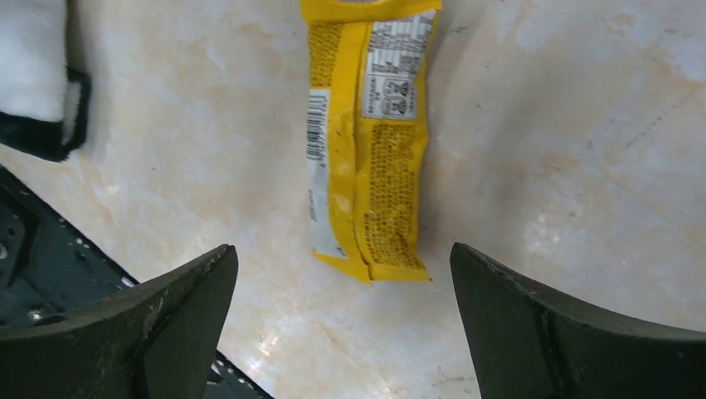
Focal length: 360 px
pixel <405, 292> range from camera = 186 millimetres.
measured depth of the yellow bag @ <366, 158> = 152 millimetres.
camera range to pixel <62, 138> = 208 millimetres.
